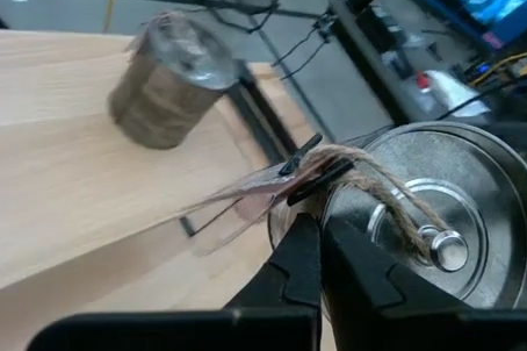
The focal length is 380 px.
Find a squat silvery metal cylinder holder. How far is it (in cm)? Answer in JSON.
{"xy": [179, 77], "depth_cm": 27.6}
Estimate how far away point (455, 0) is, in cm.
100.3
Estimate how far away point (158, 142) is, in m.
0.324
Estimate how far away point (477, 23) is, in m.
1.130
